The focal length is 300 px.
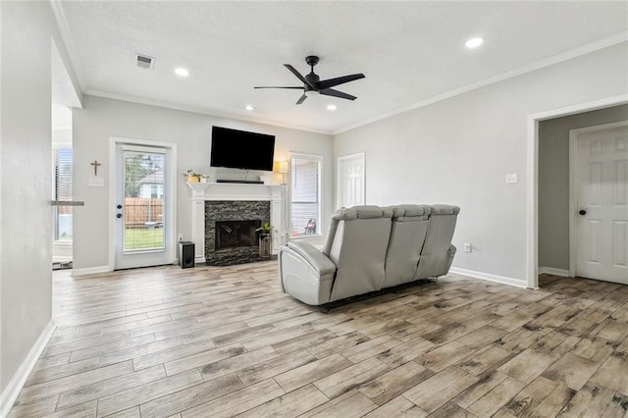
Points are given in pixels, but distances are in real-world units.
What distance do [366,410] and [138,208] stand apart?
476 centimetres

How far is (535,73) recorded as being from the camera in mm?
3678

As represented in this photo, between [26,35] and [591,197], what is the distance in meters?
6.28

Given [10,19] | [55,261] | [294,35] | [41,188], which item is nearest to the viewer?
[10,19]

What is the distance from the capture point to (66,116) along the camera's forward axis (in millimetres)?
5496

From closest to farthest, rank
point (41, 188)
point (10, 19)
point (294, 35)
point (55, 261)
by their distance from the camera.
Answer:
1. point (10, 19)
2. point (41, 188)
3. point (294, 35)
4. point (55, 261)

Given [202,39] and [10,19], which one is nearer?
[10,19]

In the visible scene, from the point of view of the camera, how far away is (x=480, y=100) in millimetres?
4242

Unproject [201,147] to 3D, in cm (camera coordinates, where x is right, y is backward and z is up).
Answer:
(-205, -541, 112)

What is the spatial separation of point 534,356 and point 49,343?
3.48 metres

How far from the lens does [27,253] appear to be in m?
1.88

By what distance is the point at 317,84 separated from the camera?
341 centimetres

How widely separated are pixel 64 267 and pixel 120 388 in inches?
176

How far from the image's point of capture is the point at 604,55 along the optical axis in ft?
10.3

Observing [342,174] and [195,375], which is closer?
[195,375]

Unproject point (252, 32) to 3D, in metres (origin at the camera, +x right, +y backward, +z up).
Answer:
(-0.62, -2.99, 1.77)

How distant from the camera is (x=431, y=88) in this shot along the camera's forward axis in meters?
4.48

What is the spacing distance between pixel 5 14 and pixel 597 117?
6.07 meters

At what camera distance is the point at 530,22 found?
9.25 ft

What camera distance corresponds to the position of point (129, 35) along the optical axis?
3.04 meters

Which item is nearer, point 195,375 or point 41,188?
point 195,375

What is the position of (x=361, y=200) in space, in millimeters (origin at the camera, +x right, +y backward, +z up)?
(1019, -6352, 179)

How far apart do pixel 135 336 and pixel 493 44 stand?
4454mm
